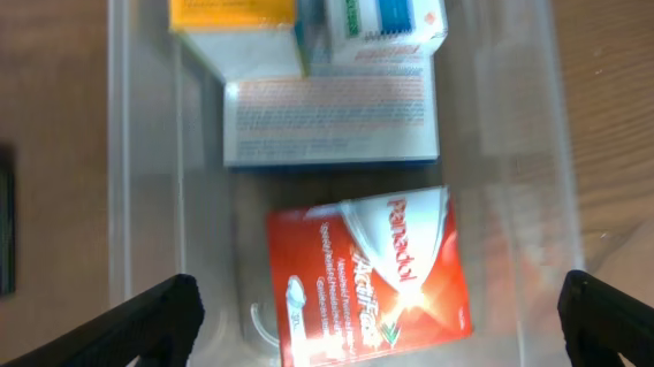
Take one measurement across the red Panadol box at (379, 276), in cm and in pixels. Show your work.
Physical size: about 8.3 cm
Endpoints: (275, 292), (459, 264)
Size in the image = sqrt((459 - 275)^2 + (292 - 264)^2) = 186 px
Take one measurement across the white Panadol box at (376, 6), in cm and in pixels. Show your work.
Physical size: about 5.0 cm
Endpoints: (327, 8), (443, 5)
Size in the image = sqrt((443 - 327)^2 + (8 - 5)^2) = 116 px
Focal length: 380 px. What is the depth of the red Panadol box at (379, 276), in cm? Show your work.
Distance from the camera = focal length * physical size / size in the image = 380 * 8.3 / 186 = 17.0 cm
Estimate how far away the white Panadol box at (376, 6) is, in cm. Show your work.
Distance from the camera = focal length * physical size / size in the image = 380 * 5.0 / 116 = 16.4 cm
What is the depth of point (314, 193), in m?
0.201
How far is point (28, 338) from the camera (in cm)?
17.6
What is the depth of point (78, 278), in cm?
18.2
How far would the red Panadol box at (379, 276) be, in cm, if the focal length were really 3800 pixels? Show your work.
Distance from the camera = focal length * physical size / size in the image = 3800 * 8.3 / 186 = 169.6 cm
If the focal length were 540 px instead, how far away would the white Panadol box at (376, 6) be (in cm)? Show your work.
Distance from the camera = focal length * physical size / size in the image = 540 * 5.0 / 116 = 23.3 cm
